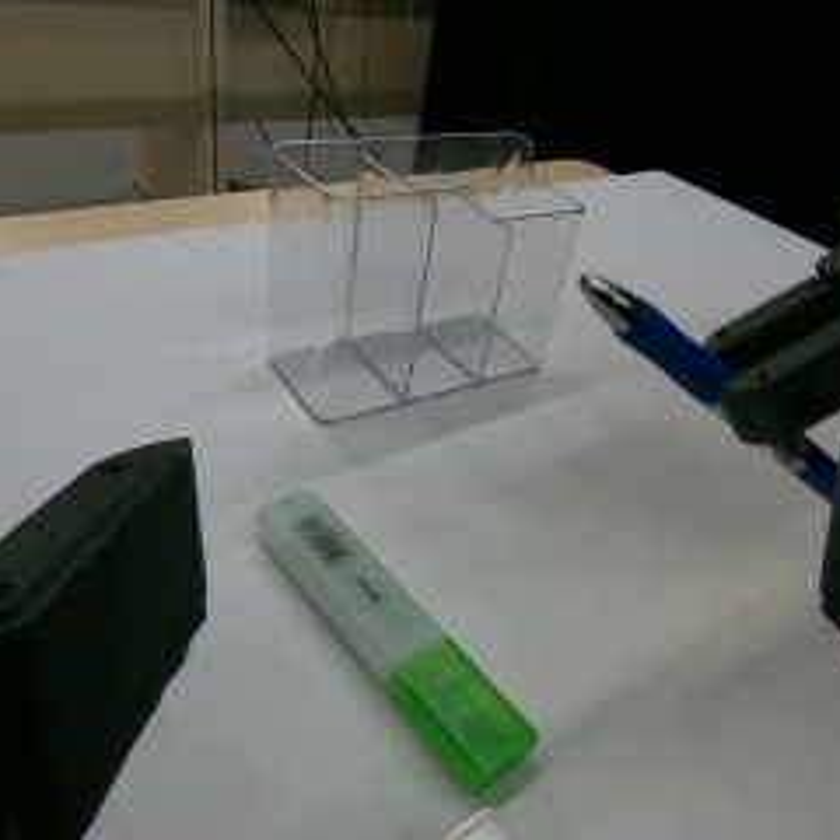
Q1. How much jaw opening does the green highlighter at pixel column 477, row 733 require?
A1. ~2.4 cm

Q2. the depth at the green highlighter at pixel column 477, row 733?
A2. ~20.5 cm

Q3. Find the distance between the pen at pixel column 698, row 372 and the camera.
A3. ~19.5 cm

